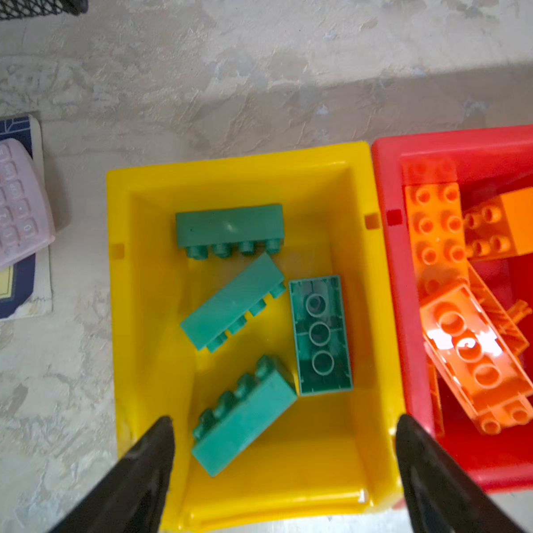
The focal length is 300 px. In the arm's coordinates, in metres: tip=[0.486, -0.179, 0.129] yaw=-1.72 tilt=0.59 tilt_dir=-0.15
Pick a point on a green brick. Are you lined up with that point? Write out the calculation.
Green brick: pixel (248, 409)
Spot straight below the gripper: (281, 369)
Error right in the image ~ -0.018 m
Error up in the image ~ -0.019 m
Image right, in the arm's axes = (cos(yaw), sin(yaw)) = (cos(-1.72), sin(-1.72)) = (-0.149, -0.989)
Image up, in the arm's axes = (-sin(yaw), cos(yaw)) = (0.989, -0.149)
Move = error right * image right + error up * image up = -0.018 * (-0.149, -0.989) + (-0.019) * (0.989, -0.149) = (-0.016, 0.021) m
New position = tip + move = (0.486, -0.179) + (-0.016, 0.021) = (0.470, -0.158) m
Distance to move = sqrt((-0.016)**2 + 0.021**2) = 0.026 m
Lined up (within 0.02 m)? 0.026 >= 0.02, so no
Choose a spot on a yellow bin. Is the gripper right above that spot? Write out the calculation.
Yellow bin: pixel (320, 465)
Spot straight below the gripper: (281, 369)
Error right in the image ~ 0.022 m
Error up in the image ~ -0.050 m
Image right, in the arm's axes = (cos(yaw), sin(yaw)) = (cos(-1.72), sin(-1.72)) = (-0.149, -0.989)
Image up, in the arm's axes = (-sin(yaw), cos(yaw)) = (0.989, -0.149)
Move = error right * image right + error up * image up = 0.022 * (-0.149, -0.989) + (-0.050) * (0.989, -0.149) = (-0.053, -0.014) m
New position = tip + move = (0.486, -0.179) + (-0.053, -0.014) = (0.433, -0.193) m
Distance to move = sqrt((-0.053)**2 + (-0.014)**2) = 0.055 m
Lined up (within 0.02 m)? 0.055 >= 0.02, so no
